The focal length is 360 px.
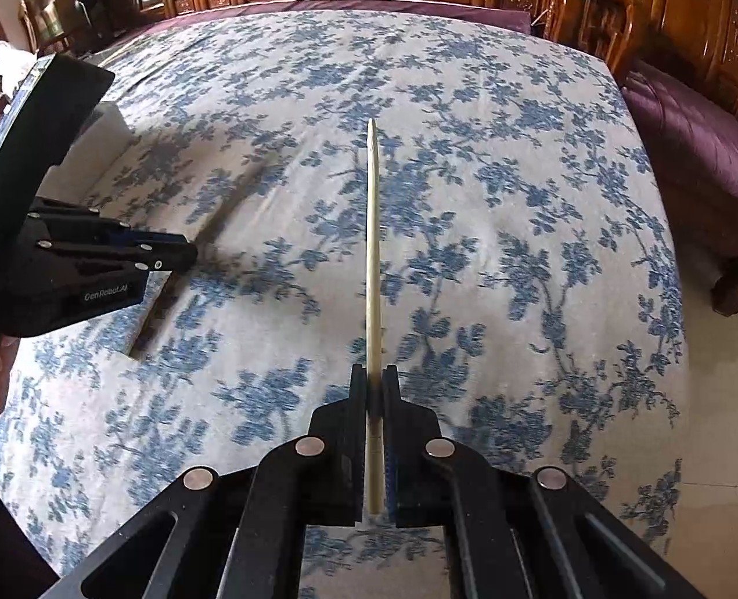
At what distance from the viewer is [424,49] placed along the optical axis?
1.219 feet

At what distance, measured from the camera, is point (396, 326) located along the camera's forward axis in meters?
0.192

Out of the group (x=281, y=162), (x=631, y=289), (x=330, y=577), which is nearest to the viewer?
(x=330, y=577)

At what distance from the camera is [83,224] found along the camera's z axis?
6.31 inches

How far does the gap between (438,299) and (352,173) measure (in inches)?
4.66

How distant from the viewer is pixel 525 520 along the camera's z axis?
63mm

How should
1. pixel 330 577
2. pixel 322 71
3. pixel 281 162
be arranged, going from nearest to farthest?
pixel 330 577 → pixel 281 162 → pixel 322 71

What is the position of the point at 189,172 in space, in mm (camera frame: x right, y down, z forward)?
(-156, -109, 268)

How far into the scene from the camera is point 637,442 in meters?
0.147

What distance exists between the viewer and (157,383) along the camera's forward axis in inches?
7.07

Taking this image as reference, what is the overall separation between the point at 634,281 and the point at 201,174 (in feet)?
1.131

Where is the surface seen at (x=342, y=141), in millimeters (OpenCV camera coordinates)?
(-22, -128, 272)

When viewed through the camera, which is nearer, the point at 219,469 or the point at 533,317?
the point at 219,469

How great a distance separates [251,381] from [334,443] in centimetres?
10.9

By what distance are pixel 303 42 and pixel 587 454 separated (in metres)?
0.554

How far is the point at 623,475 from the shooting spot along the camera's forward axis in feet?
0.459

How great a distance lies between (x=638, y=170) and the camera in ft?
0.832

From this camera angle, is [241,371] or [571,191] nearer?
[241,371]

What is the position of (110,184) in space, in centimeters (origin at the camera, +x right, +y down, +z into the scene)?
(-25.9, -11.2, 27.5)

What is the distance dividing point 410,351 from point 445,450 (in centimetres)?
10.5

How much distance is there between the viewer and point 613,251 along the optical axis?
8.25 inches

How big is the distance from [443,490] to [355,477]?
0.020 m

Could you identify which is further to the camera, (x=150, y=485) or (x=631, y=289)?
(x=631, y=289)
